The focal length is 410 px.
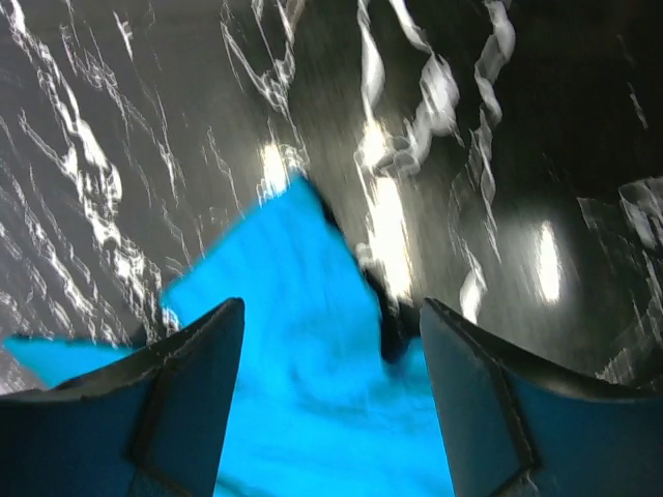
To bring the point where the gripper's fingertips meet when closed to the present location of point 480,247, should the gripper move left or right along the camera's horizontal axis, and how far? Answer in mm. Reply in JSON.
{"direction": "right", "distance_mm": 64}

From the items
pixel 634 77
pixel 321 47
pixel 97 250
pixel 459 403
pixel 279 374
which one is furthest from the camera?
pixel 97 250

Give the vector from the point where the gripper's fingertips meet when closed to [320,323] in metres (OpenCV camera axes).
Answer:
(-0.007, 0.022, 0.091)

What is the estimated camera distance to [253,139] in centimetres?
19.7

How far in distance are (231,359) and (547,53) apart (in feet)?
0.465

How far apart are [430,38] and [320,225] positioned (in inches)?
3.83

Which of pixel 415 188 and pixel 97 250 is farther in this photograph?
pixel 97 250

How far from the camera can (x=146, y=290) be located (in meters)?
0.311

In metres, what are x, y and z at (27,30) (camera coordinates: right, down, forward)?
(-0.174, -0.126, 0.227)

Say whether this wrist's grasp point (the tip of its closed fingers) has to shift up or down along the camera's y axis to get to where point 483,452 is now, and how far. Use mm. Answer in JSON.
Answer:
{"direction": "down", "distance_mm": 24}

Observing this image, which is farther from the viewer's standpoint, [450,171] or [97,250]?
[97,250]

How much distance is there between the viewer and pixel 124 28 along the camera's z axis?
0.648ft

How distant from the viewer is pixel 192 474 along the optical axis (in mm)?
95

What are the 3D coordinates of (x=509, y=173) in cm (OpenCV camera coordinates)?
(6.6, -3.0, 15.4)

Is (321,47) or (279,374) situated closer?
(321,47)

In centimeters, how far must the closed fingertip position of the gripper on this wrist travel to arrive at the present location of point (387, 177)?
6.4

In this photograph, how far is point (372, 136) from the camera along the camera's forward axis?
6.69 inches

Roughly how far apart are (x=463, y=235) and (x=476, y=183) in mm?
24

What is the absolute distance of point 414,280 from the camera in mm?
197

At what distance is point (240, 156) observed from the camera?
0.206 m

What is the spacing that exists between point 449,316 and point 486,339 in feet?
0.065

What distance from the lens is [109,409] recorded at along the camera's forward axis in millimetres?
61

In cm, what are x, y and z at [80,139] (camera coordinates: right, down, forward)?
(-16.3, -7.2, 25.5)

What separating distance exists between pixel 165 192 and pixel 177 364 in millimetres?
183

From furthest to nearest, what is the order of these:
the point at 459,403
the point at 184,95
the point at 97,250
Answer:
1. the point at 97,250
2. the point at 184,95
3. the point at 459,403

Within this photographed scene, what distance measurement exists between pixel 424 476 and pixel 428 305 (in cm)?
18.9

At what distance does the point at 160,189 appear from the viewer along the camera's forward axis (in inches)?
9.67
